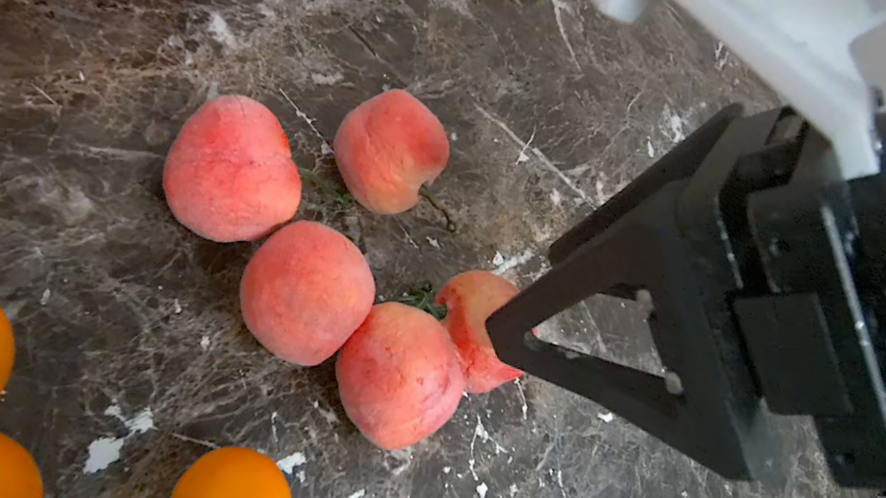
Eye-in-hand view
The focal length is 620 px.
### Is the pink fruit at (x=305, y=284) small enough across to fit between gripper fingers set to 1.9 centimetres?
no

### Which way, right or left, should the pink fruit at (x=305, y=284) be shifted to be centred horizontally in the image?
right

